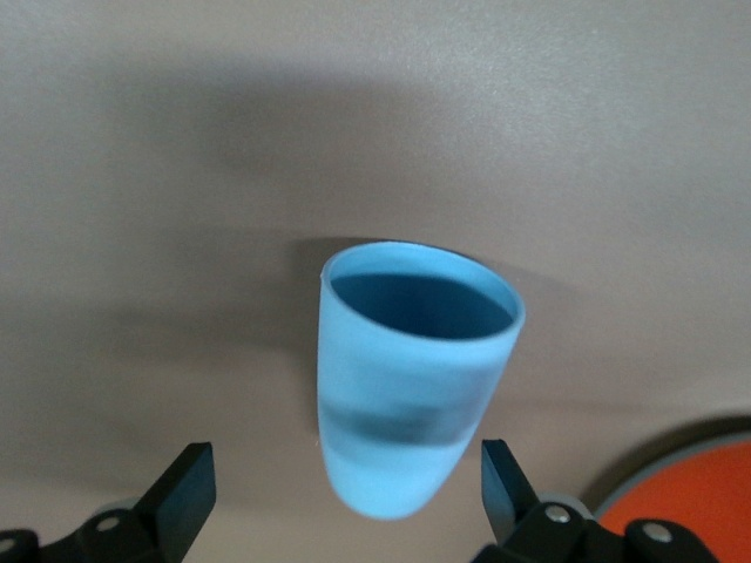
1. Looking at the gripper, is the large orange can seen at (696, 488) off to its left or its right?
Right
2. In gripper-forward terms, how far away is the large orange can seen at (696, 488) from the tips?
About 5.2 centimeters
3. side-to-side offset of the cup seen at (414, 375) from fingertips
Right: 2.3 centimeters
